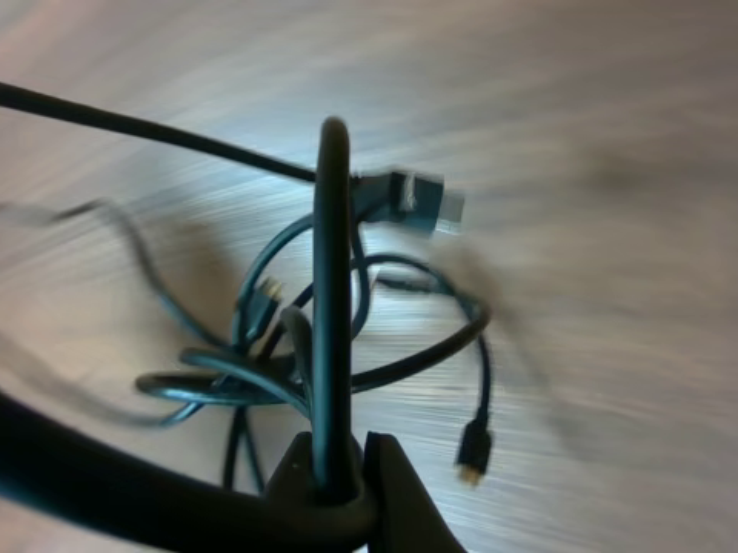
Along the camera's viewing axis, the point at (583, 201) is 238 mm out.
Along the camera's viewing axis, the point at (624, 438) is 239 mm out.
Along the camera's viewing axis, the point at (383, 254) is 298 mm out.
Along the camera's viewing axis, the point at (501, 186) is 258 mm out.
